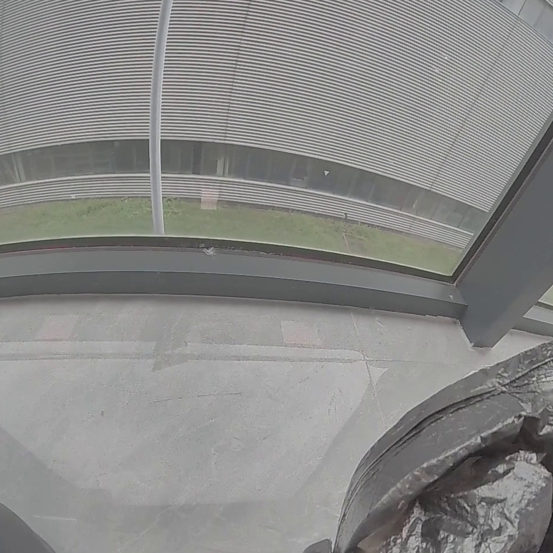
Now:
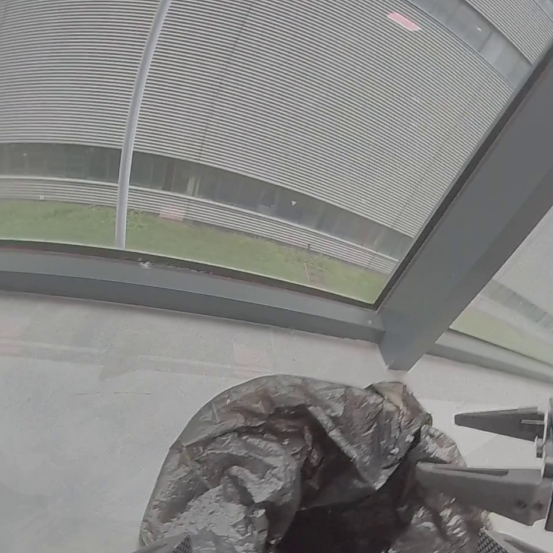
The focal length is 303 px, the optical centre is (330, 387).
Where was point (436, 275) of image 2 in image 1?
[524, 245]
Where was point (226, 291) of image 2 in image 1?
[301, 273]
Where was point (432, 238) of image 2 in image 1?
[515, 203]
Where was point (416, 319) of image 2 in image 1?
[503, 293]
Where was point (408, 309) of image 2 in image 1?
[493, 281]
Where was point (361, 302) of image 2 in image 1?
[439, 275]
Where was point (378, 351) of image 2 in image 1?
[460, 327]
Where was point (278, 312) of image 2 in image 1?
[357, 292]
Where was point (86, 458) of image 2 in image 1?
[177, 473]
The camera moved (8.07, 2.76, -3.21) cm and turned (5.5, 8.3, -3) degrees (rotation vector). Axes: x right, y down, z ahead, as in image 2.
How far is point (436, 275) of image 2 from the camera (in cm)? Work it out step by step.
In image 1: (524, 245)
Lens distortion: too large to triangulate
Depth ≈ 55.9 cm
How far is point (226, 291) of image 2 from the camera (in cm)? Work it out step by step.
In image 1: (301, 273)
Lens distortion: too large to triangulate
Depth ≈ 53.5 cm
